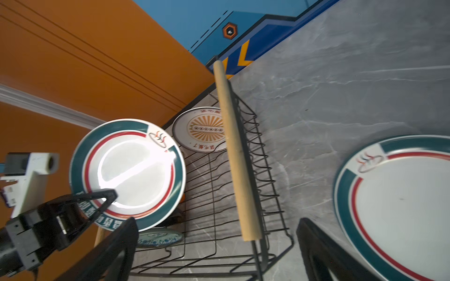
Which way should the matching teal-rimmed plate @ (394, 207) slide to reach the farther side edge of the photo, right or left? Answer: left
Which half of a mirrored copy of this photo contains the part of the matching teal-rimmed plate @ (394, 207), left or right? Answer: left
